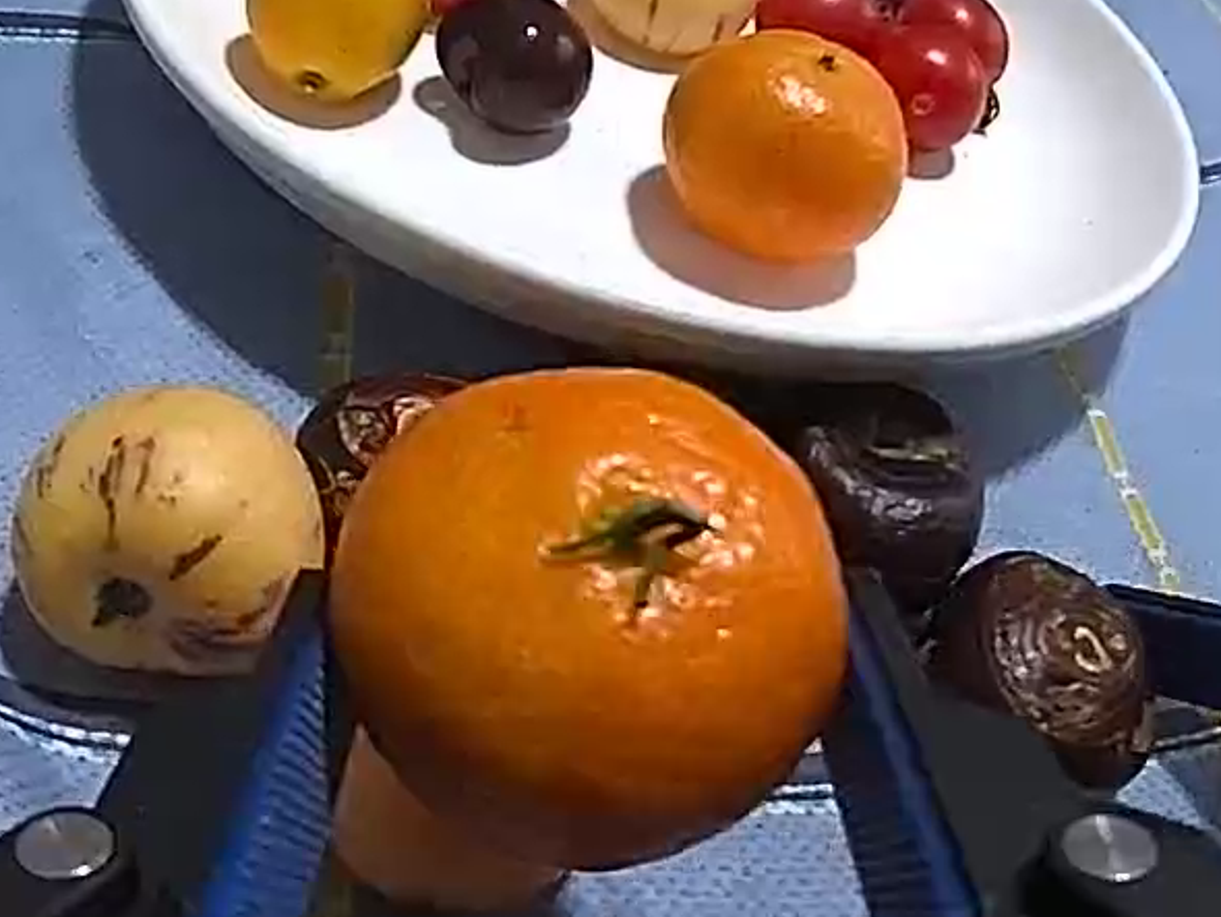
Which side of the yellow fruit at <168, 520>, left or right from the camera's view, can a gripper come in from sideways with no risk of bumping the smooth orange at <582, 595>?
left
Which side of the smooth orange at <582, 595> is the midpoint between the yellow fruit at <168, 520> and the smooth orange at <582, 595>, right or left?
left
